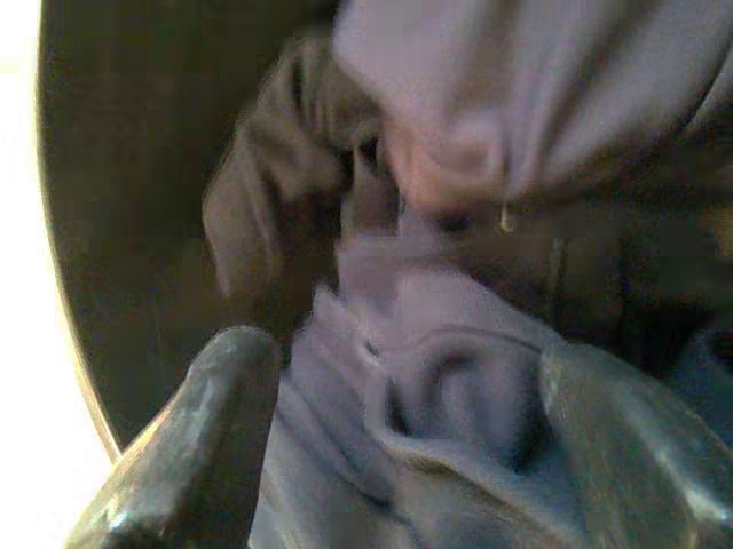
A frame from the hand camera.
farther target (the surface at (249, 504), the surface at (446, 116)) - the surface at (446, 116)
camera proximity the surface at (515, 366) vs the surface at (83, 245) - the surface at (515, 366)
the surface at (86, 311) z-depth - 154 mm
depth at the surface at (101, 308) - 161 mm
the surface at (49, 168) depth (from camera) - 140 mm
